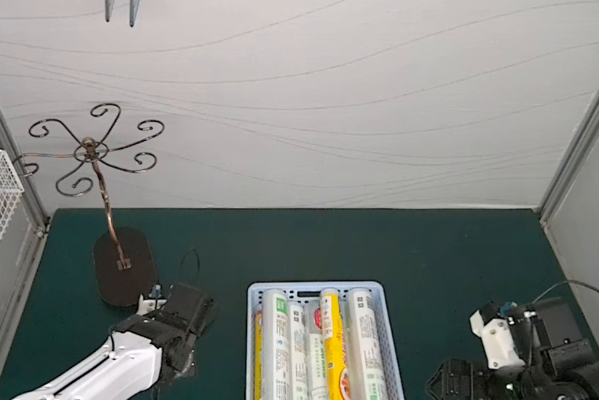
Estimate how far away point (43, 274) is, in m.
1.120
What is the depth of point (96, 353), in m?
0.581
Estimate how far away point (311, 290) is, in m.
1.010
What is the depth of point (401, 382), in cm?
87.6
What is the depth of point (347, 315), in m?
0.991
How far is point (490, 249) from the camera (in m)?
1.169
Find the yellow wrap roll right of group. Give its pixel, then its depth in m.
(257, 315), 1.019 m
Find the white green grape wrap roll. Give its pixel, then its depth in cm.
(301, 317), 100.8 cm
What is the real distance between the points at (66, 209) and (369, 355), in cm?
76.7
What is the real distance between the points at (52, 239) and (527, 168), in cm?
106.6
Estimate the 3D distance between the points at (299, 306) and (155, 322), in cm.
40.6
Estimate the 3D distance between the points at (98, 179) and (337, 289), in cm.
48.3
